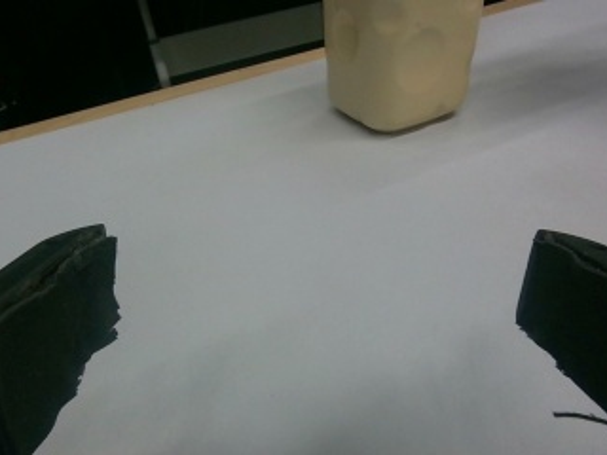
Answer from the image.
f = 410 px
### Hey, which is nearer the camera, the point at (262, 23) or the point at (260, 205)?
point at (260, 205)

### Could you tell me how far apart the point at (262, 23) and the point at (444, 184) really are (m)? Just the number.
1.661

### The point at (547, 370) farther than the point at (594, 302) by (m)? Just the number.
0.075

